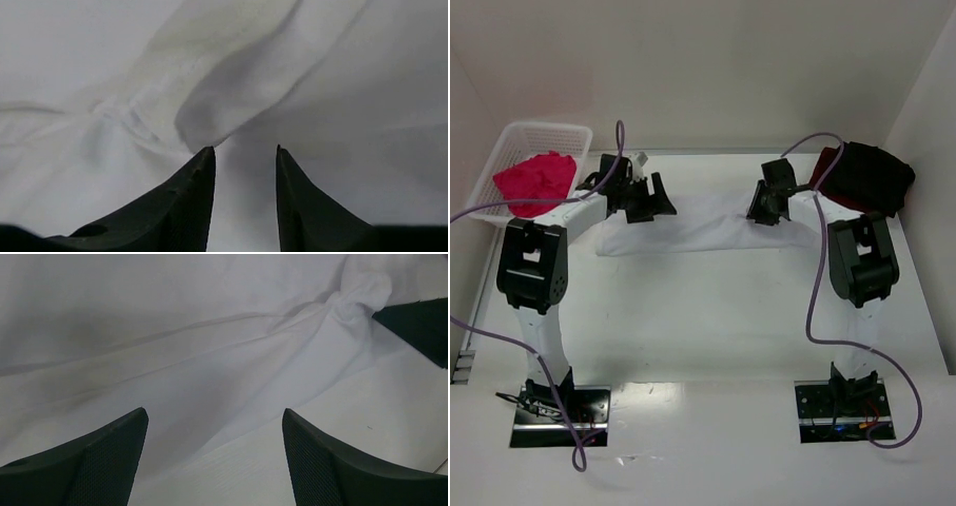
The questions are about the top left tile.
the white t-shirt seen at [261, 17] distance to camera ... 16.4 cm
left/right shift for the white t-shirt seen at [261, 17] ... right 0.6 cm
